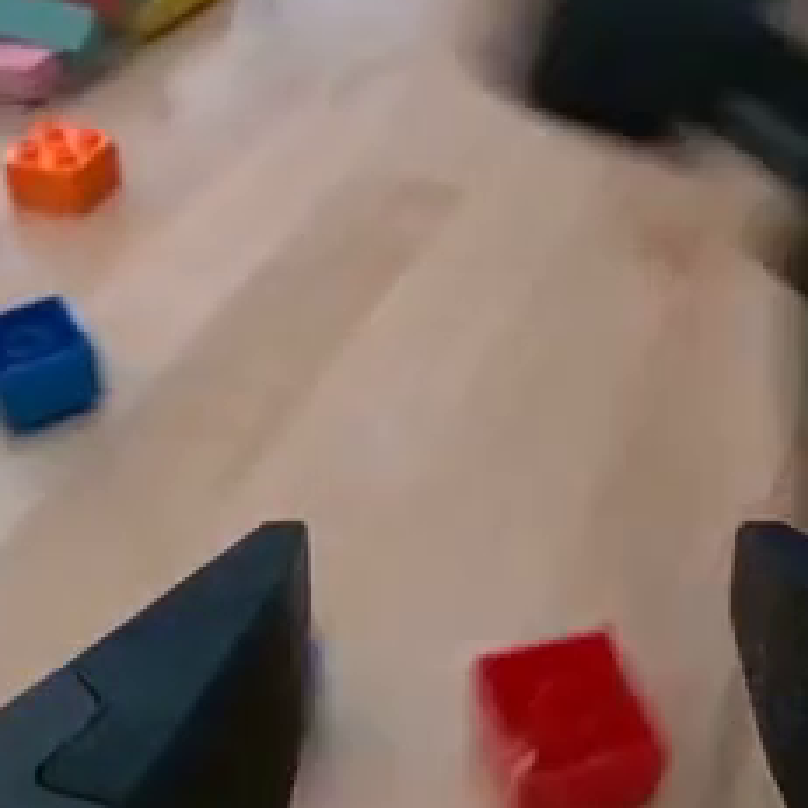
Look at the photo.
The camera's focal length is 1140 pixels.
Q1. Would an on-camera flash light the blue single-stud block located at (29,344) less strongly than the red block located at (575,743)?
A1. yes

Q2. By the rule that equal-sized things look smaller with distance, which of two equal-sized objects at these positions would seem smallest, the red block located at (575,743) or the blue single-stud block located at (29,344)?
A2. the blue single-stud block

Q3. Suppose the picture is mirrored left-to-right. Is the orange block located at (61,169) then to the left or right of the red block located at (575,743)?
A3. right

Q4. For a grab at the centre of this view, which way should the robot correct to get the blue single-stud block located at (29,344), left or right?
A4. left

